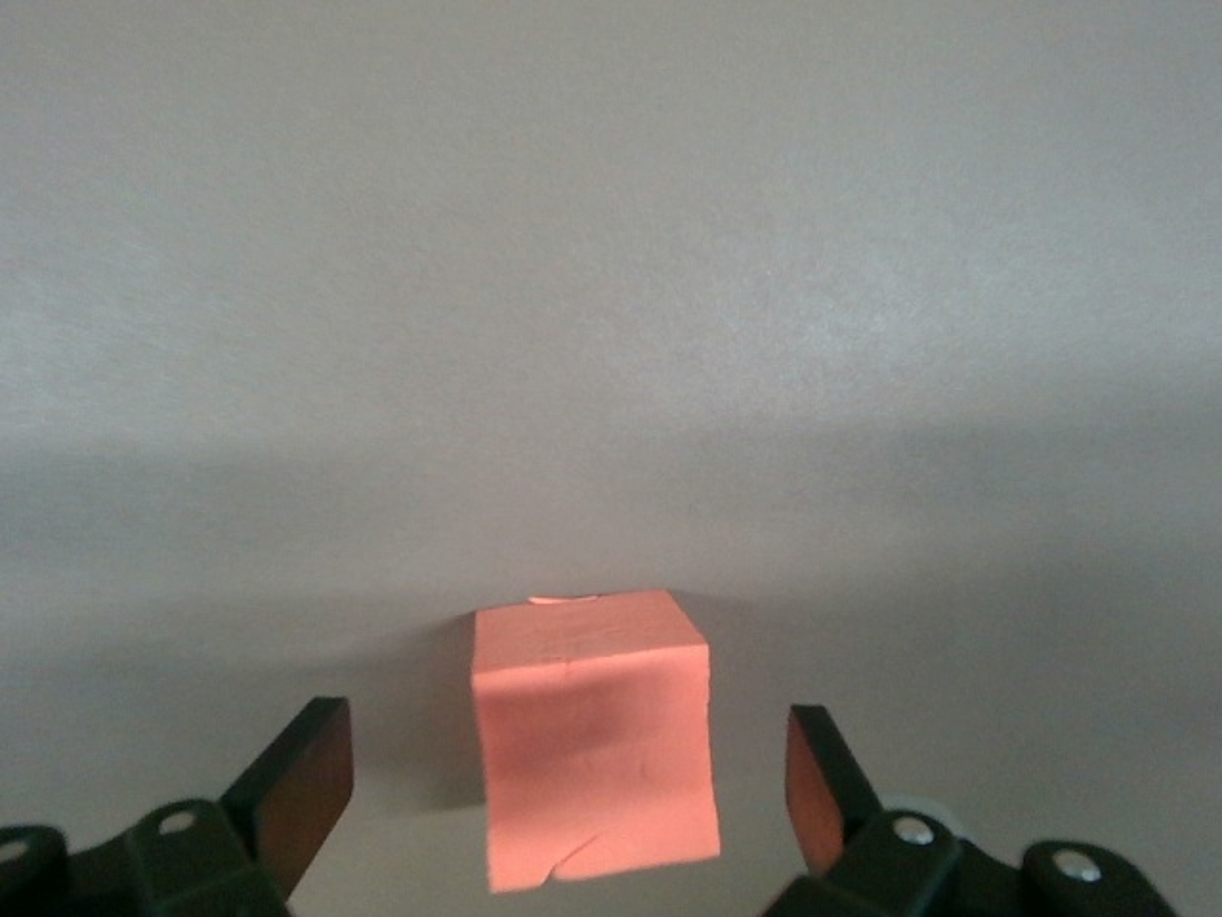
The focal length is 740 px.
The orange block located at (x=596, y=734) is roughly 0.058 m across.
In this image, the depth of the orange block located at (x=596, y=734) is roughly 0.185 m.
